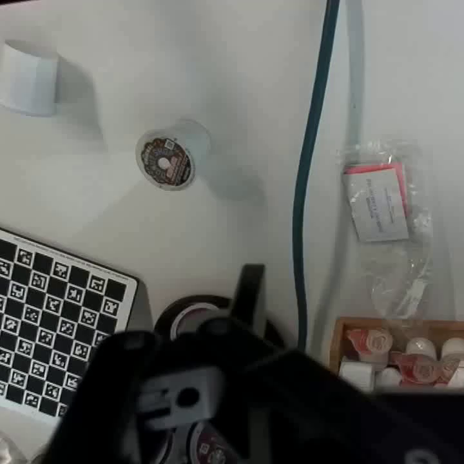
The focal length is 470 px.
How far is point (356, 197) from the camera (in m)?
0.39
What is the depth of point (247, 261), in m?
0.45
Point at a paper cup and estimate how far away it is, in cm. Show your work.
Location: (22, 92)
Edge pixels: (20, 112), (38, 46)
Size in pixels = sqrt((38 - 20)^2 + (112 - 46)^2) = 68 px
Real size ≈ 5.4 cm
Distance from the camera = focal length * real size / size in pixels = 470 * 5.4 / 68 = 37.3 cm
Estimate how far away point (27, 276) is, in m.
0.51
